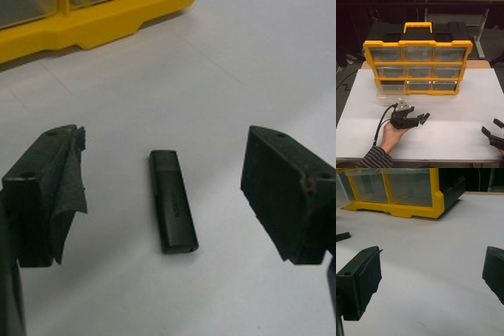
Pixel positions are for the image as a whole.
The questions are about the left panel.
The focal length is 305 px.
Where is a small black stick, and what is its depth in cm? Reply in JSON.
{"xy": [173, 203], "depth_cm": 16.0}
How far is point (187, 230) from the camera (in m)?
0.153
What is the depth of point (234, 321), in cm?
14.2
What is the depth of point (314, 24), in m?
0.330
